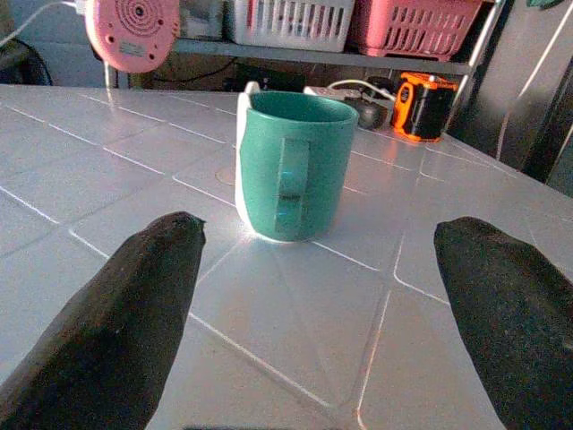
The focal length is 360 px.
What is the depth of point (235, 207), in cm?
30.7
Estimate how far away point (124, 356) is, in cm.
6.0
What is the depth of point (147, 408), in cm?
6.9
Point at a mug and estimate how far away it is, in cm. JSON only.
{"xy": [291, 166], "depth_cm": 22.2}
